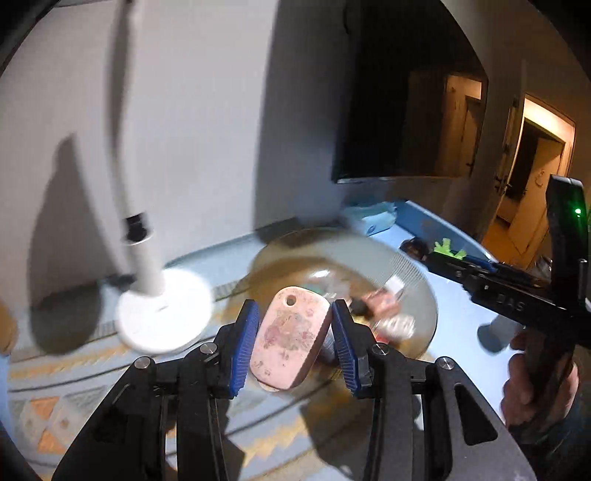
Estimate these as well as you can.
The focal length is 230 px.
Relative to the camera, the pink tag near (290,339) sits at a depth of 11.2 centimeters.
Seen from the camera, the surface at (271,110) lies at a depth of 32.2 centimeters.
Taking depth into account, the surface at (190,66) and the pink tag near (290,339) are 34.0 centimeters apart.
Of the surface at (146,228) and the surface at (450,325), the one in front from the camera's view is the surface at (146,228).
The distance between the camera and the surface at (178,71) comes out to 20.8 centimeters.
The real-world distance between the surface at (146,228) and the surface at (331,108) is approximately 38.2 centimeters.
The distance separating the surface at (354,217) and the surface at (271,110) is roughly 31.1 centimeters.
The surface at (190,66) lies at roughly 21.3 centimeters from the camera.
